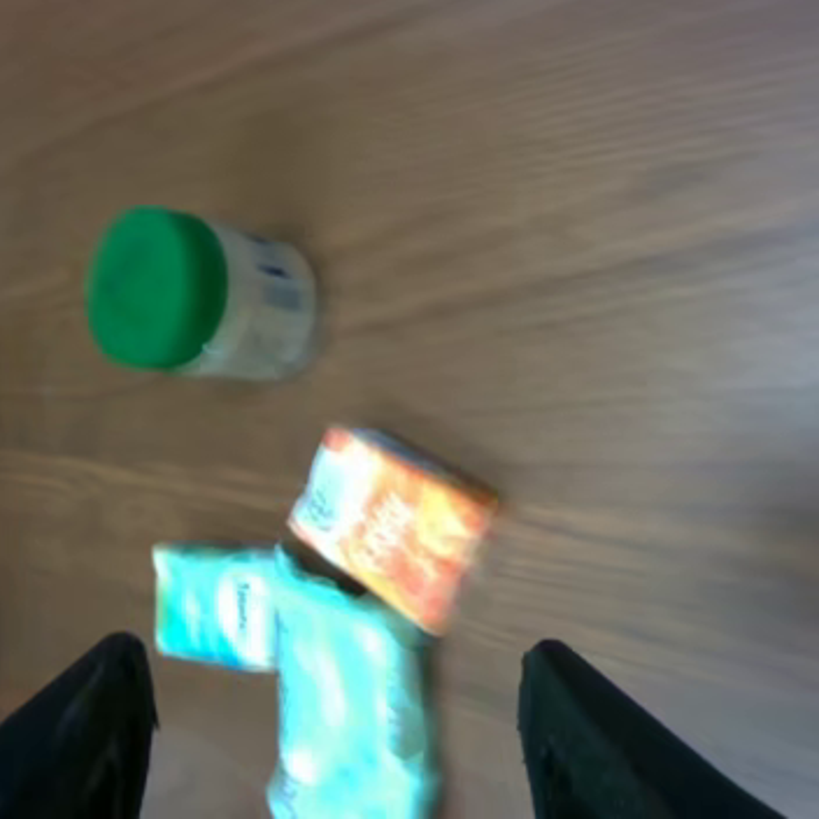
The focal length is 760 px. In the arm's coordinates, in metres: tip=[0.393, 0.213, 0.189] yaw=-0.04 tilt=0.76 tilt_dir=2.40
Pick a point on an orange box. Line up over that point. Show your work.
Orange box: pixel (392, 517)
Spot straight below the gripper: (690, 519)
Gap right in the picture ≈ -0.102 m
Gap up in the picture ≈ -0.004 m
Picture right, in the arm's axes = (cos(yaw), sin(yaw)) = (cos(-0.04), sin(-0.04)) = (0.999, -0.040)
Picture up, in the arm's axes = (-sin(yaw), cos(yaw)) = (0.040, 0.999)
Move = gap right × picture right + gap up × picture up = -0.102 × (0.999, -0.040) + (-0.004) × (0.040, 0.999) = (-0.102, 0.000) m
Goal = tip + move = (0.393, 0.213) + (-0.102, 0.000) = (0.291, 0.213) m
Length of the move = √((-0.102)² + 0.000²) = 0.102 m
Lined up before the move (within 0.02 m)? 0.102 ≥ 0.02, so no
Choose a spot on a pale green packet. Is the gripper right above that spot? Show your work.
Pale green packet: pixel (357, 771)
Spot straight below the gripper: (690, 519)
Gap right in the picture ≈ -0.121 m
Gap up in the picture ≈ -0.108 m
Picture right, in the arm's axes = (cos(yaw), sin(yaw)) = (cos(-0.04), sin(-0.04)) = (0.999, -0.040)
Picture up, in the arm's axes = (-sin(yaw), cos(yaw)) = (0.040, 0.999)
Move = gap right × picture right + gap up × picture up = -0.121 × (0.999, -0.040) + (-0.108) × (0.040, 0.999) = (-0.125, -0.103) m
Goal = tip + move = (0.393, 0.213) + (-0.125, -0.103) = (0.268, 0.110) m
Length of the move = √((-0.125)² + (-0.103)²) = 0.162 m
Lined up (within 0.02 m)? 0.162 ≥ 0.02, so no
